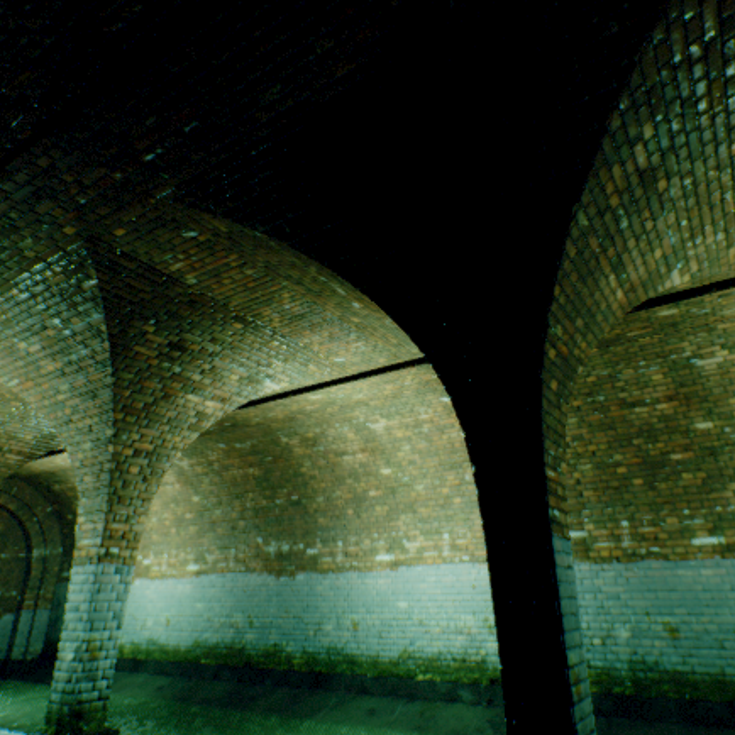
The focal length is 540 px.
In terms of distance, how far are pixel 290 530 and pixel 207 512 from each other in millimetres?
2366

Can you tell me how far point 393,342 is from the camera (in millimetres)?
6832

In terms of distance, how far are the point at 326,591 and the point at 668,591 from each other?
570cm

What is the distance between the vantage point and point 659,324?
6251 mm

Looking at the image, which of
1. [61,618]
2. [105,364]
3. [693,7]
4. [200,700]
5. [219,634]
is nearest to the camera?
[693,7]

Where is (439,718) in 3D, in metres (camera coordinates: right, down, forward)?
(1.03, 4.98, 8.03)

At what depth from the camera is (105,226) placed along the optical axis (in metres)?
4.46

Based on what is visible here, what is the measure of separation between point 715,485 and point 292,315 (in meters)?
6.00

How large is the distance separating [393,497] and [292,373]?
357 cm

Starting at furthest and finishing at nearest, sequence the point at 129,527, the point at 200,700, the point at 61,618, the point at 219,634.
the point at 61,618, the point at 219,634, the point at 200,700, the point at 129,527

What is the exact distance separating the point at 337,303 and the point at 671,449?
16.9ft

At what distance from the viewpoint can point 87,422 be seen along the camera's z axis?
6.51m

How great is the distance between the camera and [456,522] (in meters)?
9.17

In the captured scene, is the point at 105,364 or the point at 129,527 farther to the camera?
the point at 129,527

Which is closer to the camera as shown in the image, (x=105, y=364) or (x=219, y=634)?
(x=105, y=364)

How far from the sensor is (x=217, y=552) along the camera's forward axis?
12.0 m

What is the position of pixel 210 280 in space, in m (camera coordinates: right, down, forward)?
(-1.59, -0.90, 5.49)

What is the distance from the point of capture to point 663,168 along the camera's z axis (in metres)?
3.69

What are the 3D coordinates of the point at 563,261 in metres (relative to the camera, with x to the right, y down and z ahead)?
(1.34, -0.73, 3.64)

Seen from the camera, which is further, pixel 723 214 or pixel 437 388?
pixel 437 388

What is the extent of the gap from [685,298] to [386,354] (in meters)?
3.56

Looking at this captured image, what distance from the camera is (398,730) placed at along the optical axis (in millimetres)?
7959

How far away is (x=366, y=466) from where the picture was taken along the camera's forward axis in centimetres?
999
